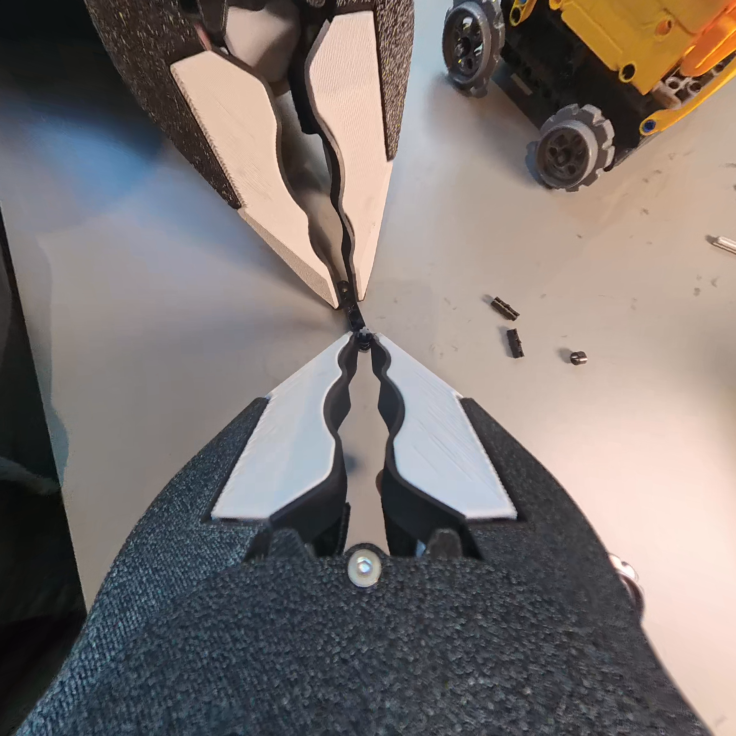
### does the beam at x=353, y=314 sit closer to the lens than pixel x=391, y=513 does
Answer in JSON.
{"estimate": false}

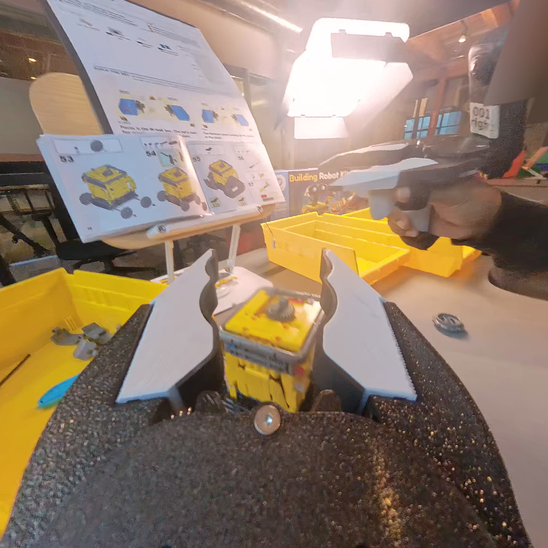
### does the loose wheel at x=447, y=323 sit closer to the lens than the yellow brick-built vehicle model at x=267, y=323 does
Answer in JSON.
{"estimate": false}

